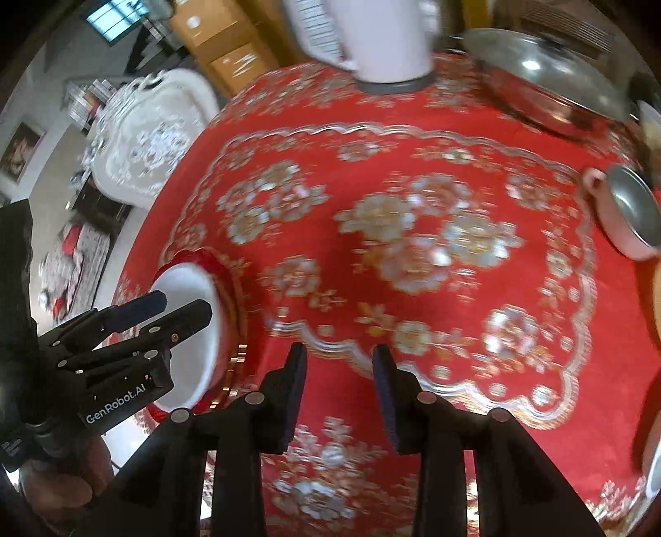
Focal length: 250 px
Q1. What depth would a depth sensor at the camera report for pixel (385, 496)? I need it in meters. Answer in a sentence.
A1. Pixel (385, 496) sits about 0.155 metres away.

Q2. What depth would a depth sensor at the camera report for pixel (175, 330)? I need it in meters. Answer in a sentence.
A2. Pixel (175, 330) sits about 0.120 metres away.

Q3. What depth would a depth sensor at the camera report for pixel (295, 255)? I need it in meters. Answer in a sentence.
A3. Pixel (295, 255) sits about 0.255 metres away.

Q4. What depth would a depth sensor at the camera report for pixel (231, 415)? I need it in meters. Answer in a sentence.
A4. Pixel (231, 415) sits about 0.070 metres away.

